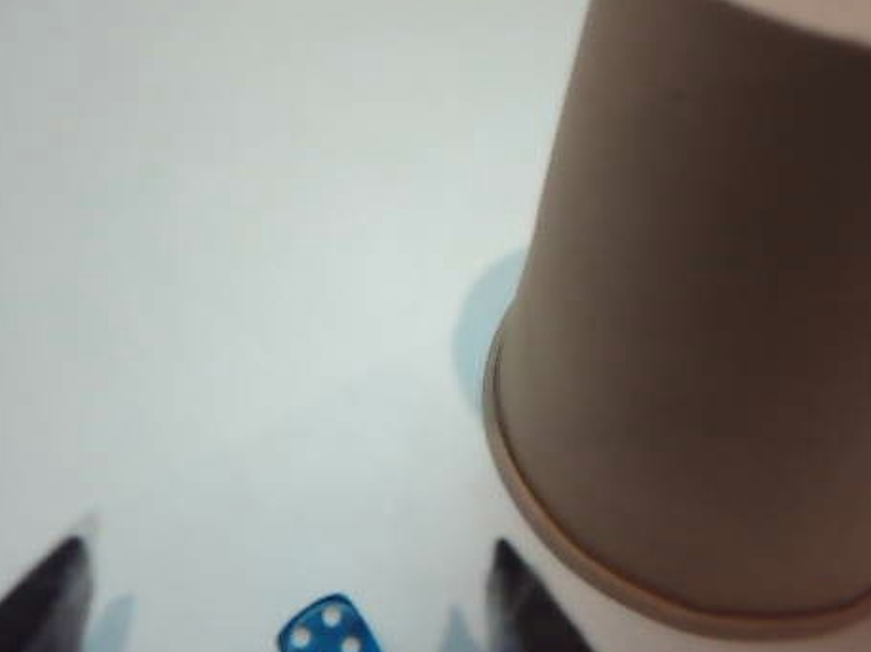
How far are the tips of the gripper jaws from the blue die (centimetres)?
Around 2.6 cm to the blue die.
